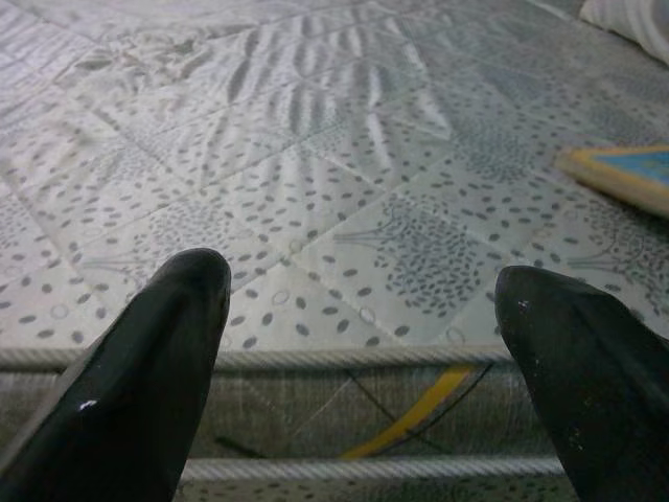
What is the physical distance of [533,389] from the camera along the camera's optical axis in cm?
8.5

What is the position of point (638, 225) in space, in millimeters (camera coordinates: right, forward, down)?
(209, 299, -18)

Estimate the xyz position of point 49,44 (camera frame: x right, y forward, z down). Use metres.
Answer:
(-0.388, 0.571, -0.277)

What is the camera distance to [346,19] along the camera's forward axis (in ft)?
2.116

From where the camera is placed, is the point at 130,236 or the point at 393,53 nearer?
the point at 130,236

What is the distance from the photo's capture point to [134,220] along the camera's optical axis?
30.0 centimetres

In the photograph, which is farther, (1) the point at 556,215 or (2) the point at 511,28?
(2) the point at 511,28

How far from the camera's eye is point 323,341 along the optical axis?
0.229 metres

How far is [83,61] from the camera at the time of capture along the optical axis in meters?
0.525

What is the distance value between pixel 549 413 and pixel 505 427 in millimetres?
171

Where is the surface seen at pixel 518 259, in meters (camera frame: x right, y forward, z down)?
(0.115, 0.273, 0.006)

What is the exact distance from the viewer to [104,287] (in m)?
0.256

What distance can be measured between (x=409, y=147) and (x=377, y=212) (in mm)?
96

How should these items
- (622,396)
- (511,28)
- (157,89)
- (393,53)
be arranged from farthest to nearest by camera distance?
(511,28), (393,53), (157,89), (622,396)

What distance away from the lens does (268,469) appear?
240mm

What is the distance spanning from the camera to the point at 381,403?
8.81 inches

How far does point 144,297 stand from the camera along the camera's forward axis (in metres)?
0.076

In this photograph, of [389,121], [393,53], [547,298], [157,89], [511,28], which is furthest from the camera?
[511,28]

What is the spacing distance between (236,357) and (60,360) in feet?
0.298

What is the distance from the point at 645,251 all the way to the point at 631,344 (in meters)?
0.267

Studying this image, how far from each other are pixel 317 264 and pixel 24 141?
311 mm

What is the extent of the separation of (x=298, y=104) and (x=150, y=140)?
0.147 metres

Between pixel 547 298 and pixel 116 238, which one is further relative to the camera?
pixel 116 238
